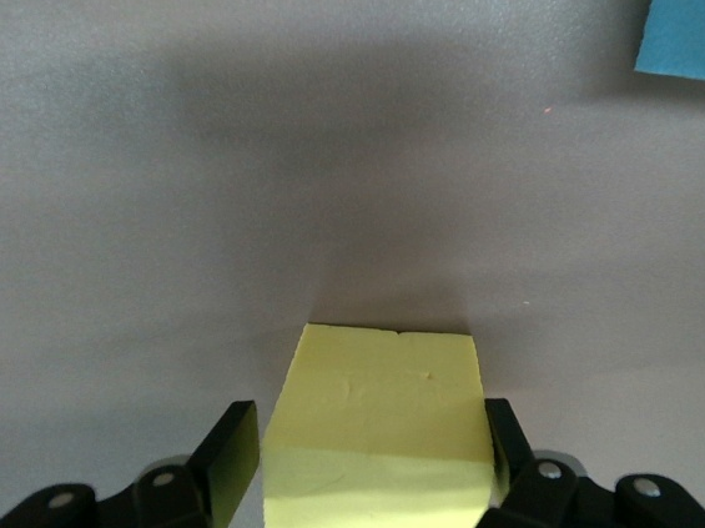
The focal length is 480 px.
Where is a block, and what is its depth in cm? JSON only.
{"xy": [378, 449], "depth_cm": 12.5}
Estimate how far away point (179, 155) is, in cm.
15.5
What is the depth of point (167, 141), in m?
0.153
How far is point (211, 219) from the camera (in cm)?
16.3
